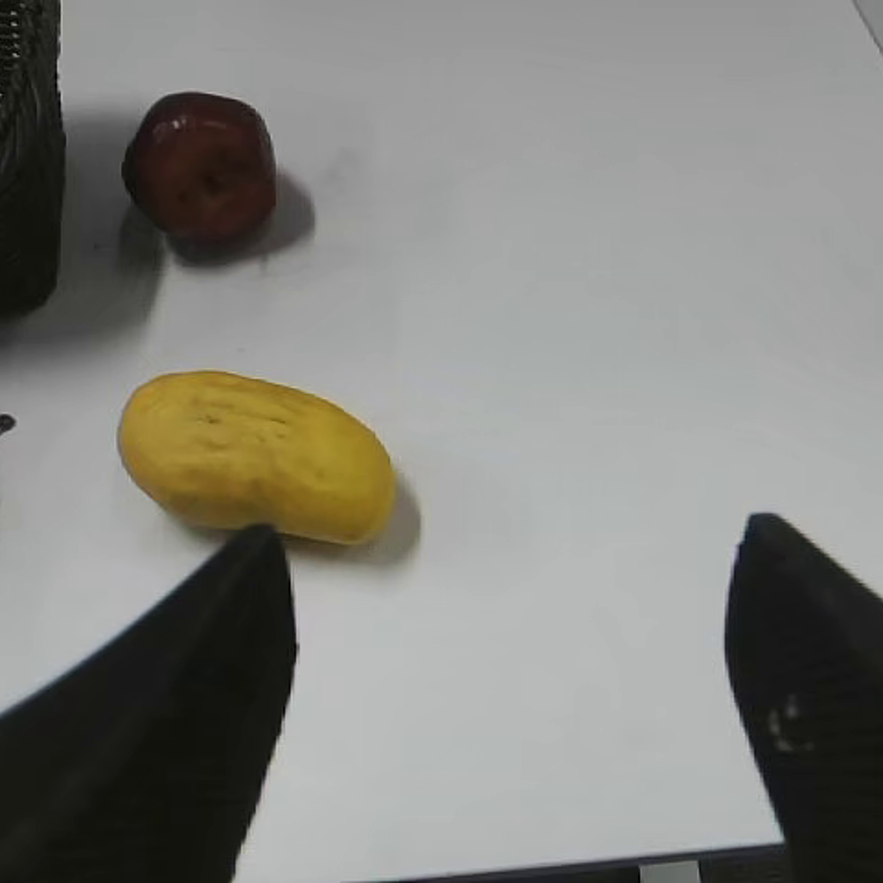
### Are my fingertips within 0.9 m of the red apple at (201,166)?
Yes

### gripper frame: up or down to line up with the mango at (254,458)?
Down

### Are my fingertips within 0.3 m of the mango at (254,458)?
Yes

